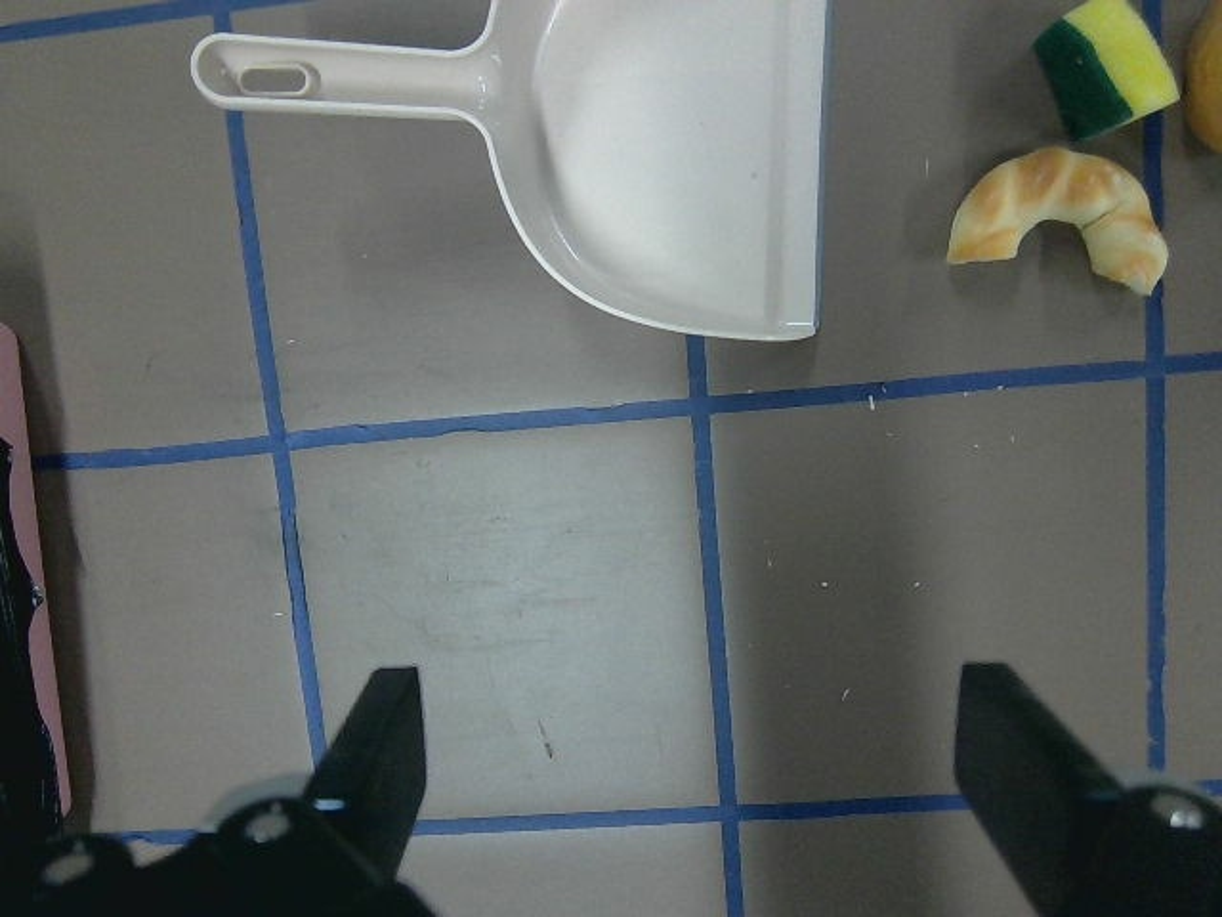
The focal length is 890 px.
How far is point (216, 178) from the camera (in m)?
0.485
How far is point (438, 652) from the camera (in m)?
0.515
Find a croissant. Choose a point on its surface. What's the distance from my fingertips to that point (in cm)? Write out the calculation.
Where the fingertips would meet: at (690, 673), depth ≈ 15.9 cm
Croissant: at (1054, 182), depth ≈ 43.2 cm
Ahead = object depth - fingertip depth = 43.2 - 15.9 = 27.3 cm
Right of the fingertips ≈ 19.6 cm
Down from the fingertips ≈ -17.1 cm
Total distance = sqrt(ahead^2 + right^2 + down^2) = sqrt(27.3^2 + 19.6^2 + (-17.1)^2) = 37.7 cm
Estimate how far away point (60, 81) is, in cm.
48.2
